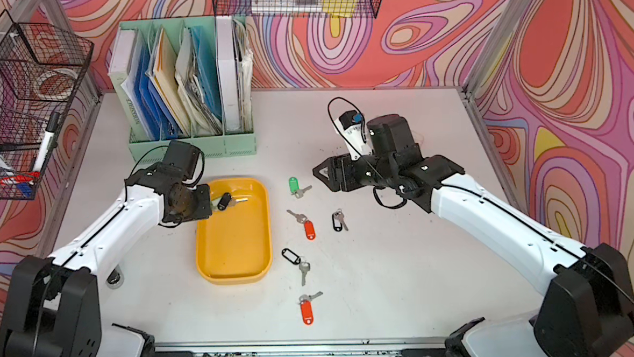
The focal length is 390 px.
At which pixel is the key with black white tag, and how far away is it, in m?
(286, 253), 0.903 m
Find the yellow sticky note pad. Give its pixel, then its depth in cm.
(334, 2), 93.1 cm
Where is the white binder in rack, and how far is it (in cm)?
(227, 74), 95.4 cm
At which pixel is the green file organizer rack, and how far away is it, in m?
(184, 84), 0.933 m
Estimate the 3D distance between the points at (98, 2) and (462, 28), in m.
1.00
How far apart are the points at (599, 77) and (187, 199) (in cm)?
84.4
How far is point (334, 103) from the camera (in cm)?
68.2
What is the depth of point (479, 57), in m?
1.19
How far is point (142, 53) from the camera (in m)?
1.00
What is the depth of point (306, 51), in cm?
117.2
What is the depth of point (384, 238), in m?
0.93
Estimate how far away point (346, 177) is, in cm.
73.3
